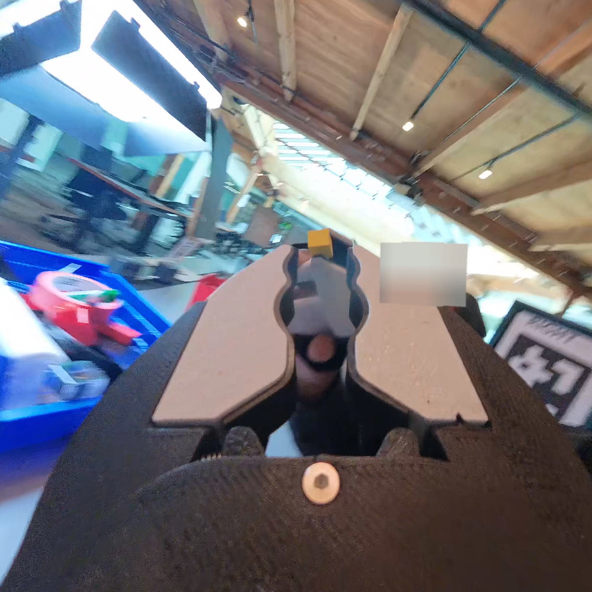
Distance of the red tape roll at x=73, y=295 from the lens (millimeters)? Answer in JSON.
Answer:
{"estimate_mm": 445}
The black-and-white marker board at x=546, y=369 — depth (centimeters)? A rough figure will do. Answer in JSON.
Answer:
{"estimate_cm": 62}
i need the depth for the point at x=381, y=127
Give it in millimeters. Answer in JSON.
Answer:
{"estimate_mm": 4475}
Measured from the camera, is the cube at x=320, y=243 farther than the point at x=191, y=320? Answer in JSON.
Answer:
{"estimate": true}
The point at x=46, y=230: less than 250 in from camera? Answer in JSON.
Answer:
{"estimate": true}
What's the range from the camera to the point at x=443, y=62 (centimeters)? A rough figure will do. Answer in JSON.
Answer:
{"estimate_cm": 282}
